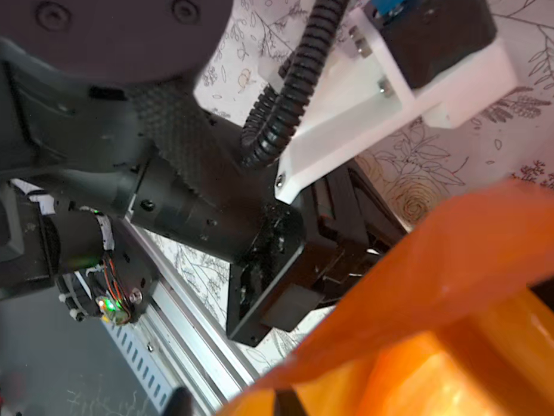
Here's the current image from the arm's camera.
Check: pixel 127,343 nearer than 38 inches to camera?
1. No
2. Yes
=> 2
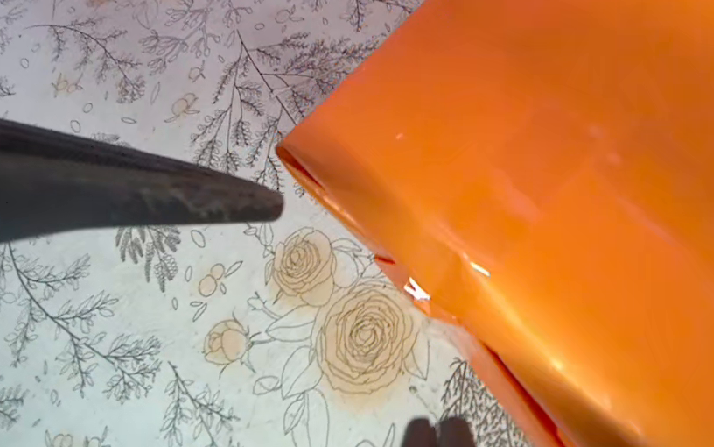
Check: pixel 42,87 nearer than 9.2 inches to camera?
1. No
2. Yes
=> 1
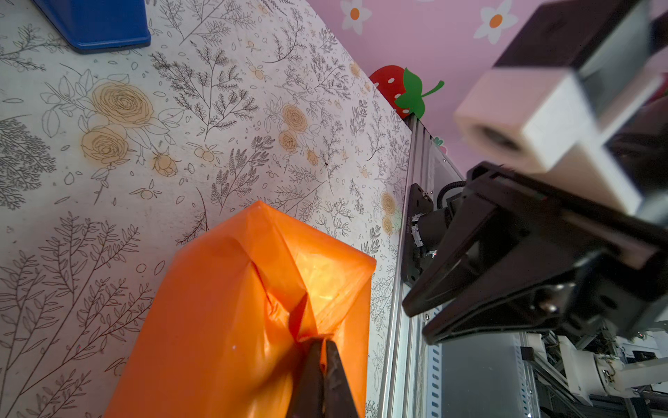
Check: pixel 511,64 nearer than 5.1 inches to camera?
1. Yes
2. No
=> 1
